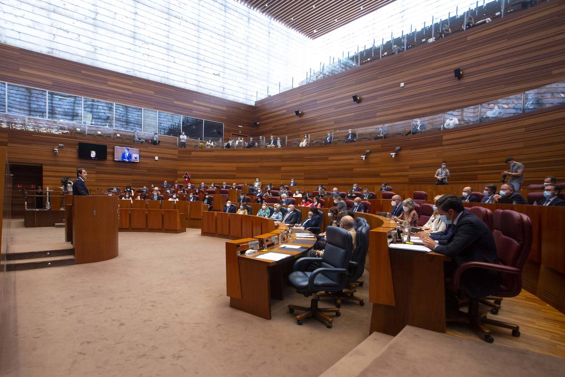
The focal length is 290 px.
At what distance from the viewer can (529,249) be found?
213 cm

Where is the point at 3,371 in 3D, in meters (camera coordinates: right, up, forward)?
(-2.07, -1.35, 2.14)

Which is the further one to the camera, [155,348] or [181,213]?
[181,213]

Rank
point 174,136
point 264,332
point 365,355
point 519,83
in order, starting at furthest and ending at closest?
point 174,136 > point 519,83 > point 264,332 > point 365,355

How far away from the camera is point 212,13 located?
17.1 metres

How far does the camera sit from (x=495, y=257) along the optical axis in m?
2.18

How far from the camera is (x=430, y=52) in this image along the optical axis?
34.4ft

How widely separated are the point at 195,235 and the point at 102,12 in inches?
495

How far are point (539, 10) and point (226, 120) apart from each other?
561 inches

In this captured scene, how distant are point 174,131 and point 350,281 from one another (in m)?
14.6

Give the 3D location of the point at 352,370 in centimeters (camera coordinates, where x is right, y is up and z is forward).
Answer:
(48, -125, 199)

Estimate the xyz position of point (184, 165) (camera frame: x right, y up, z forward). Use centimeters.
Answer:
(-509, 121, 1501)

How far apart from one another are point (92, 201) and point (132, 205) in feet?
13.9

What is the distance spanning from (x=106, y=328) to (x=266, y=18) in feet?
67.4

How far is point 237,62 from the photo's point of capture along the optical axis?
18.2 metres

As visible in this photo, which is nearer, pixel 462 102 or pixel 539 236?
pixel 539 236

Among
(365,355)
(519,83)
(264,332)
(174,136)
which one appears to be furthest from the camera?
(174,136)

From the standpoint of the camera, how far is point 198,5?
54.5 feet

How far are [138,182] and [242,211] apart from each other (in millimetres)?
8049

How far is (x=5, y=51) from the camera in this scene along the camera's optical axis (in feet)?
37.0

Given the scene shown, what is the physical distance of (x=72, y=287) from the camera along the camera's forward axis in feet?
13.1

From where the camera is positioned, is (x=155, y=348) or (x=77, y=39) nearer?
(x=155, y=348)

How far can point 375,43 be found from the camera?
13.8 m
